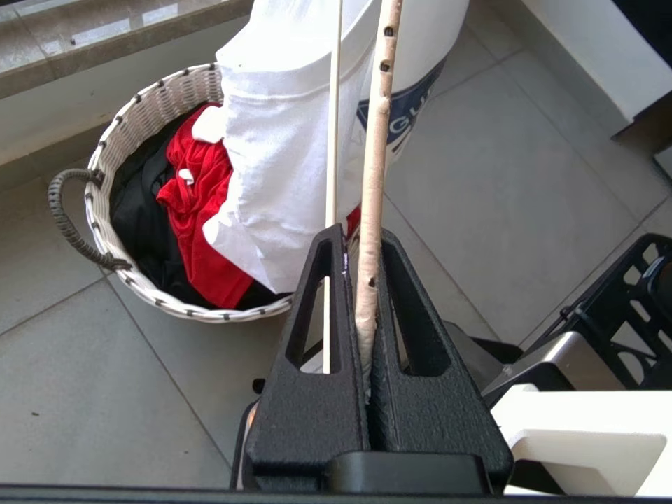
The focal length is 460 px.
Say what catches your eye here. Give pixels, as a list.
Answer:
- wire [373,175]
- basket [144,113]

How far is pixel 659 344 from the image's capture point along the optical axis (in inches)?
20.91

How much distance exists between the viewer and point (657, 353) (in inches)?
20.83

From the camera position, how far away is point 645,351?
1.766 ft

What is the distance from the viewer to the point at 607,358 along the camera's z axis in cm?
50.4
